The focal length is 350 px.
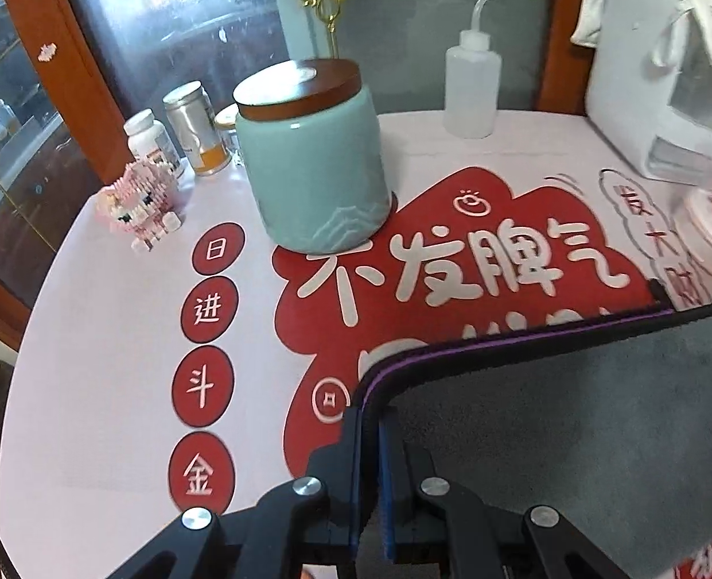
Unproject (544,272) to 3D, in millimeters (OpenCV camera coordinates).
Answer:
(153, -17, 260)

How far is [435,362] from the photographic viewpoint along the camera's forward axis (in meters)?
0.14

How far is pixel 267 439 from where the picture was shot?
0.21 meters

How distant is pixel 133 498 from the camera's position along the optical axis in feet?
0.62

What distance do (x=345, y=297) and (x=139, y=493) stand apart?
220mm

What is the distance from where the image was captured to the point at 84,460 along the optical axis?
0.21m

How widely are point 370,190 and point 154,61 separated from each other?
14.56 inches

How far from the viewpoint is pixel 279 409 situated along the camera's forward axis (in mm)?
222

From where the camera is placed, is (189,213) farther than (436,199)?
Yes

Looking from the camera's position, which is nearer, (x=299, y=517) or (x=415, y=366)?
(x=299, y=517)

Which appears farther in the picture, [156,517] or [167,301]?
[167,301]

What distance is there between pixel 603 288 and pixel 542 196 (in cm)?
11.5

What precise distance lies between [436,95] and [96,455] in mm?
585

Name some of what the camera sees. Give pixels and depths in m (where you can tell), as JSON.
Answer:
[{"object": "teal jar", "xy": [312, 157], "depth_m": 0.216}, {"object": "towel", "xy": [565, 433]}]

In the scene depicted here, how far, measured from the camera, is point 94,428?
0.734 feet

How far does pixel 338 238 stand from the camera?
0.27 meters

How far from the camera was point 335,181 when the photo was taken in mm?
233

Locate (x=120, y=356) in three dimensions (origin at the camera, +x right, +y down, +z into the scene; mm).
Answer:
(-211, 54, 261)
